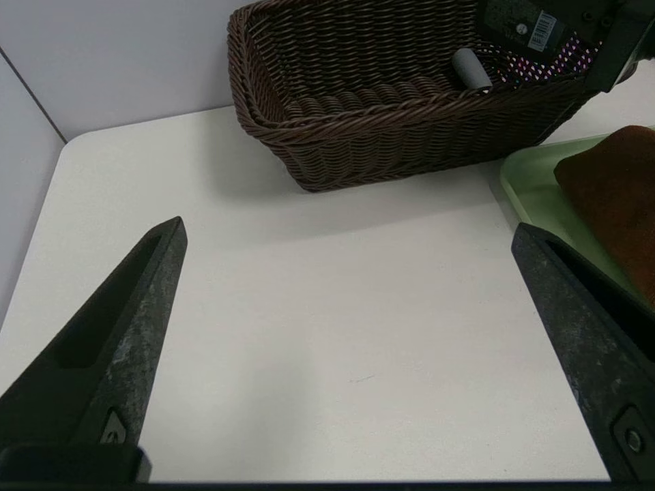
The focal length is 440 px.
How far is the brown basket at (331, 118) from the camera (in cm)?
32.4
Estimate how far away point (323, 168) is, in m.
0.36
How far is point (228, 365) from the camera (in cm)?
31.0
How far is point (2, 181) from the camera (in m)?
0.39
